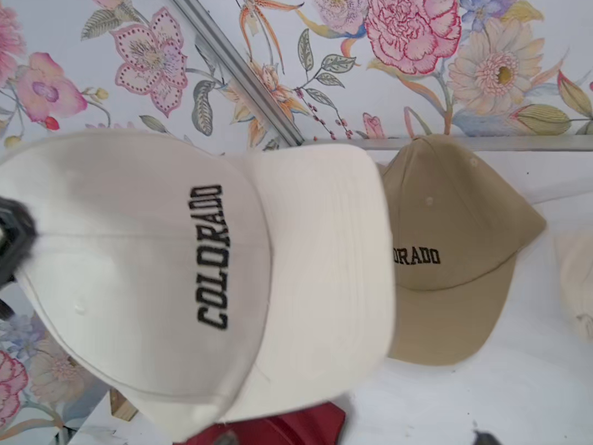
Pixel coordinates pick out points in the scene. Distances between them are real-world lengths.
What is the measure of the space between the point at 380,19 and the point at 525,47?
0.20 metres

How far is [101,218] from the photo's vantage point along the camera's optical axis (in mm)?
187

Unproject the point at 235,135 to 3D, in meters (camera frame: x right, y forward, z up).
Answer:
(-0.127, 0.872, 0.178)

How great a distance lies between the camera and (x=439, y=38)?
1.513ft

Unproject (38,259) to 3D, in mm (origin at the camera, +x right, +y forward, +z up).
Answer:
(-119, 196, -17)

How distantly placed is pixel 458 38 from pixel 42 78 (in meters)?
0.67

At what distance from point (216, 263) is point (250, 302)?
1.02 inches

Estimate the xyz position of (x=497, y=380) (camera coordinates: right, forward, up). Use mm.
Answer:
(173, 288, -127)

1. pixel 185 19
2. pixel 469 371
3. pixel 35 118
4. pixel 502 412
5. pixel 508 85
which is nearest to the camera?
pixel 502 412

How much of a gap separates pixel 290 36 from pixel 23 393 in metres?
0.77

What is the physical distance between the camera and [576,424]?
0.23 m

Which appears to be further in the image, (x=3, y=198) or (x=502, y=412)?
(x=502, y=412)

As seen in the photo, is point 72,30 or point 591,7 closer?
point 591,7

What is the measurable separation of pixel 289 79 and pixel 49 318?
655 millimetres

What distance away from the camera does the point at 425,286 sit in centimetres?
36.6

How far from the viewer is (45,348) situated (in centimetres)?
75.5

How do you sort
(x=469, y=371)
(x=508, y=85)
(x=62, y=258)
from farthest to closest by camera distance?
(x=508, y=85)
(x=469, y=371)
(x=62, y=258)

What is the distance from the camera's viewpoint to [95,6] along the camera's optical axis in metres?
0.73

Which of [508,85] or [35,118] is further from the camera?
[35,118]

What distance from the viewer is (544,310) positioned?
0.30m

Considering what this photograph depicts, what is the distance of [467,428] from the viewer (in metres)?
0.28

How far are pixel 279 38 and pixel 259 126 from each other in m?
0.23

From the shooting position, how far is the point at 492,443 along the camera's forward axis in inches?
3.09
